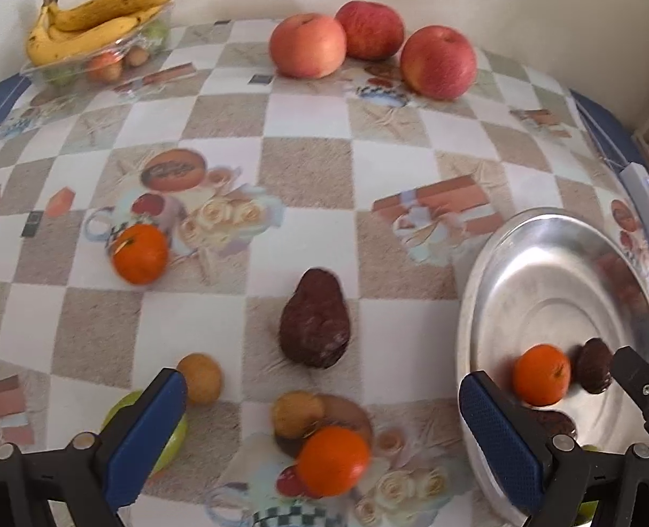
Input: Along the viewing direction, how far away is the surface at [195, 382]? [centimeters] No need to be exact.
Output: Somewhere near 14 centimeters.
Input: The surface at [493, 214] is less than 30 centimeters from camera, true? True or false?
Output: true
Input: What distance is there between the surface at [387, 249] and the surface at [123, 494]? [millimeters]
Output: The distance is about 190 millimeters.
